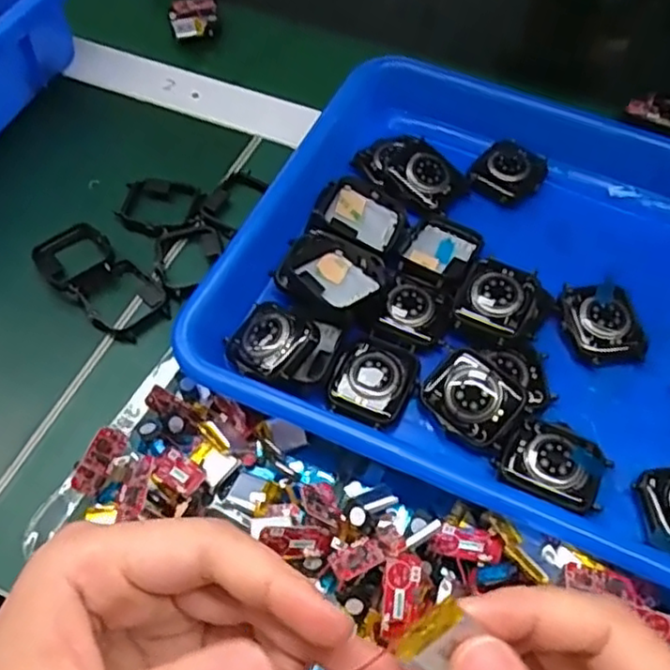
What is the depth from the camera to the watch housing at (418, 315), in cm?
32.8
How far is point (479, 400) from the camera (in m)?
0.296
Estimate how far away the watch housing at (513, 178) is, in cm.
38.1
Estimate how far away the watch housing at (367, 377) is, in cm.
31.1
